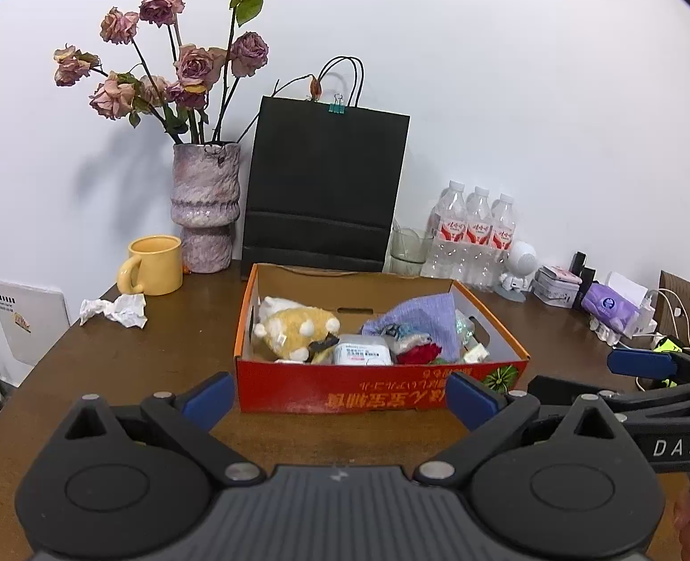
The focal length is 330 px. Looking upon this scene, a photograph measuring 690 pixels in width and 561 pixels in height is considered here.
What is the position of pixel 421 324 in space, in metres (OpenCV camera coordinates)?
(0.104, 0.060, 0.442)

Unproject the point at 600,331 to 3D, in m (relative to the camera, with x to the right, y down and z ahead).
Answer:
(0.584, 0.108, 0.589)

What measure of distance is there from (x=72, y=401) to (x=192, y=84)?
0.429m

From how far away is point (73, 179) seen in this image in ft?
1.888

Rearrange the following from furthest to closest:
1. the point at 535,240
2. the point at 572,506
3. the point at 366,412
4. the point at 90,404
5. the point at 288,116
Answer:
the point at 535,240 → the point at 288,116 → the point at 366,412 → the point at 90,404 → the point at 572,506

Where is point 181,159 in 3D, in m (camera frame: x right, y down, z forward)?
(-0.277, -0.208, 0.492)

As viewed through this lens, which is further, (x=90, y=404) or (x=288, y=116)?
(x=288, y=116)

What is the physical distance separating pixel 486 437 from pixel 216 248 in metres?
0.591

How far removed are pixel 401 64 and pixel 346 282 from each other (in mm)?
453

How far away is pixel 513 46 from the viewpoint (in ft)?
1.758

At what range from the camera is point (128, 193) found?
61.2 cm

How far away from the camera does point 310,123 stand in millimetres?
510

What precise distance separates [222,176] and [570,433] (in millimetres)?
575

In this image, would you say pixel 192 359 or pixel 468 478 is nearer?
pixel 468 478

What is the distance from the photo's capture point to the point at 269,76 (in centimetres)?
55.1

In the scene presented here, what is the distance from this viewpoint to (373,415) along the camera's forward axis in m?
0.335

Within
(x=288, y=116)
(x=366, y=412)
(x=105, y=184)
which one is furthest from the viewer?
(x=105, y=184)

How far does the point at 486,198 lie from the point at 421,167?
154mm

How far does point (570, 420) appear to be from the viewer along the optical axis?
69 millimetres

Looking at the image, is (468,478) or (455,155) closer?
(468,478)

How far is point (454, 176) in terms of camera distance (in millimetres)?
662

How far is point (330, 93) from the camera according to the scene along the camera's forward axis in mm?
578

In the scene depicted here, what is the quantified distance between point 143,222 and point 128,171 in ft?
0.409
